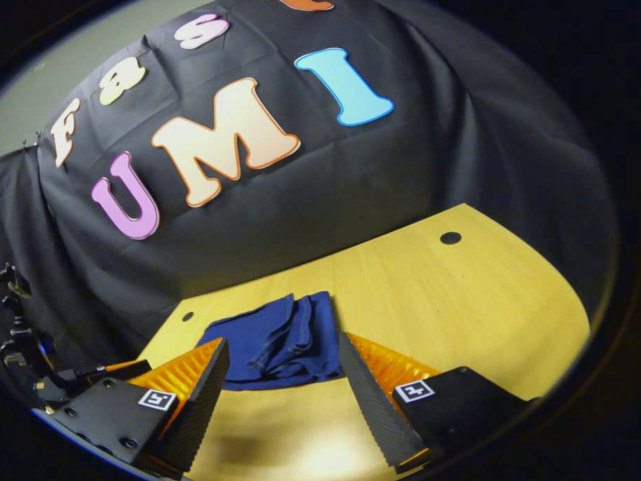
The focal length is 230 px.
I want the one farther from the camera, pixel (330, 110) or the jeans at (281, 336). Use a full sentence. Of pixel (330, 110) and the jeans at (281, 336), the one farther from the camera is pixel (330, 110).
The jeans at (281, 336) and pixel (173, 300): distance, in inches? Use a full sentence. The jeans at (281, 336) and pixel (173, 300) sit about 28.7 inches from each other.
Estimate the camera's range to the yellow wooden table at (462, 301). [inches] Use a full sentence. The yellow wooden table at (462, 301) has a depth from the camera of 14.3 inches.
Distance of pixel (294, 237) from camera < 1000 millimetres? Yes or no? Yes
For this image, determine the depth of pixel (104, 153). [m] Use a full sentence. Along the camera's viewing axis, pixel (104, 153) is 0.476 metres out.
